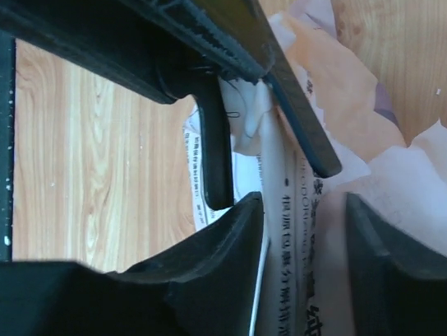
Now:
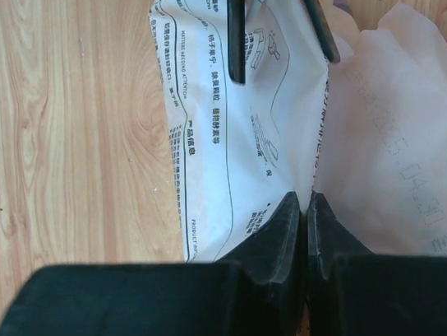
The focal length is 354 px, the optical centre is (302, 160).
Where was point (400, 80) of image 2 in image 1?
[441, 226]
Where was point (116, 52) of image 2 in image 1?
[169, 146]
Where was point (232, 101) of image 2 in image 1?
hidden
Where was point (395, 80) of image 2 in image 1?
[435, 225]
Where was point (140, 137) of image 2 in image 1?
[185, 230]
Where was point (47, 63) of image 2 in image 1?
[112, 155]
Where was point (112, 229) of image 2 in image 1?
hidden
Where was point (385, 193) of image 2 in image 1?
out of view
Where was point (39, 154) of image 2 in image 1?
[99, 238]
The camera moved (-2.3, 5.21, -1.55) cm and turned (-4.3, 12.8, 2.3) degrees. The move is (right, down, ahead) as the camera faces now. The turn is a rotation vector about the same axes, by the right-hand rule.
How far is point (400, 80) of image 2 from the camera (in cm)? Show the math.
Same point in image 1: (441, 226)
Lens distortion: small
With the camera's turn undone = (441, 226) rotated by (4.3, -12.8, -2.3) degrees = (357, 192)
Shift in y = 192 − 80 = 112 px
Pixels from centre = 192 − 160 = 32 px
Depth = (focal length × move down − pixels from centre × move ahead) / shift = (354 × 5.21 − 32 × (-1.55)) / 112 = (1844.34 − (-49.6)) / 112 = 1893.94 / 112 = 16.9 cm
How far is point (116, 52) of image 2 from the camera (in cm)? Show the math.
Same point in image 1: (169, 146)
Lens distortion: small
With the camera's turn undone = (169, 146) rotated by (4.3, -12.8, -2.3) degrees = (66, 124)
Shift in y = 124 − 52 = 72 px
Pixels from centre = 124 − 160 = -36 px
Depth = (focal length × move down − pixels from centre × move ahead) / shift = (354 × 5.21 − (-36) × (-1.55)) / 72 = (1844.34 − 55.8) / 72 = 1788.54 / 72 = 24.8 cm
